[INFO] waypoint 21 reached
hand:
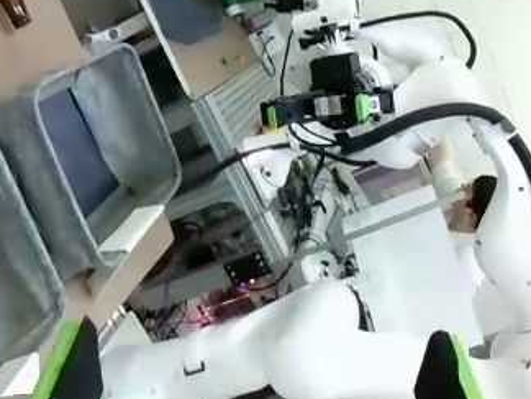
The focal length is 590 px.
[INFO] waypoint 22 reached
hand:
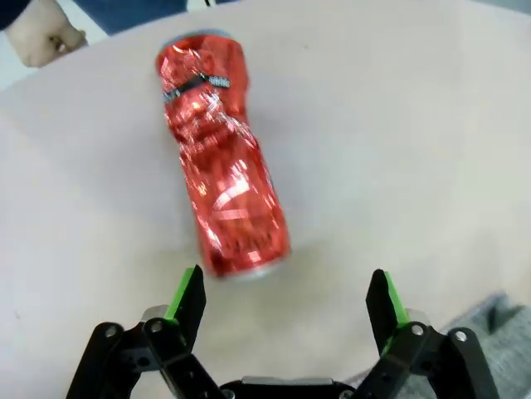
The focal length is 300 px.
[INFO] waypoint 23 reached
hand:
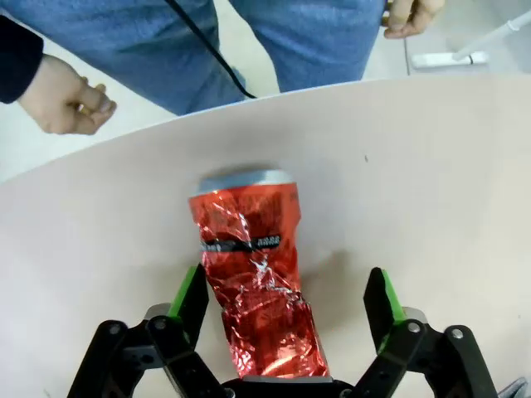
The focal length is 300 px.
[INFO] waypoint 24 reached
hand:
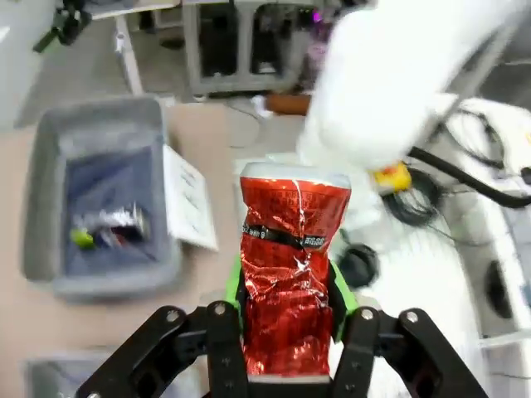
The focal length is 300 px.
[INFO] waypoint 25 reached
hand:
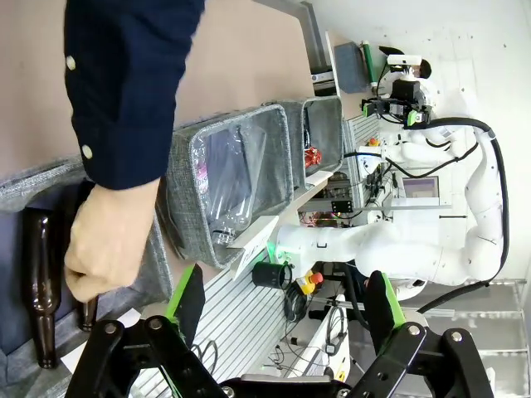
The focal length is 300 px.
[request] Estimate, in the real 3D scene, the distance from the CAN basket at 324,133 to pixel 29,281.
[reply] 86.8 centimetres
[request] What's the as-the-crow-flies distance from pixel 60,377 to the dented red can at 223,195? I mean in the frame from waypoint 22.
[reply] 22.2 centimetres
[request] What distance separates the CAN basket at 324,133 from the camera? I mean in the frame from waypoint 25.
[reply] 93.1 centimetres
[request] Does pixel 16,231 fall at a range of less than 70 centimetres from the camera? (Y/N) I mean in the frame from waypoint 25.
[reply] Y
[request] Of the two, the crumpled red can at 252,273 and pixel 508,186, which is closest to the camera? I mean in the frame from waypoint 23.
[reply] the crumpled red can at 252,273
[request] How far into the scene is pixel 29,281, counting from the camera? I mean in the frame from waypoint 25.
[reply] 26.0 centimetres
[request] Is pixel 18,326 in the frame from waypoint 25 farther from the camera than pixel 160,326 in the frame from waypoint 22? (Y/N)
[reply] Y
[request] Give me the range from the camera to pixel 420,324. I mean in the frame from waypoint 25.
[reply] 9.6 centimetres
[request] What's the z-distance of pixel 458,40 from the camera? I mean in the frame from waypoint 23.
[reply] 101.6 centimetres
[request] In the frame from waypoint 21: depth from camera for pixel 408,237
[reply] 199.8 centimetres
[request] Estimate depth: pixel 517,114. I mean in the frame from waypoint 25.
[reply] 240.5 centimetres
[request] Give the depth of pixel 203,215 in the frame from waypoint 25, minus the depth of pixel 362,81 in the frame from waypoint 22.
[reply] 22.4 centimetres
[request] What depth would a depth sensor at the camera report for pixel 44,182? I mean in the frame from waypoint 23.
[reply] 15.8 centimetres
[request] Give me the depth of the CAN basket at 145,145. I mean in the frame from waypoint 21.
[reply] 86.3 centimetres
